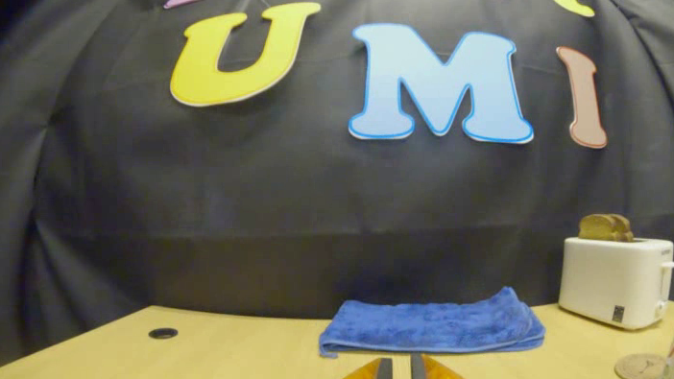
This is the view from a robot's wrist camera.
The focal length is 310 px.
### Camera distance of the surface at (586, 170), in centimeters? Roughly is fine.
It's roughly 54 centimeters from the lens.

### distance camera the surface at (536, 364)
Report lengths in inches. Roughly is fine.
About 11 inches from the camera.

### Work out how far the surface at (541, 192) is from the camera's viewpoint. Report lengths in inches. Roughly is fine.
Around 21 inches.

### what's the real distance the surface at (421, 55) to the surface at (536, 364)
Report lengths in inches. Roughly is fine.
That's roughly 27 inches.

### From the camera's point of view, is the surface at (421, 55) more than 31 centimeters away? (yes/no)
yes

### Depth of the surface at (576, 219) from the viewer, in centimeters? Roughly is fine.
The depth is 52 centimeters.

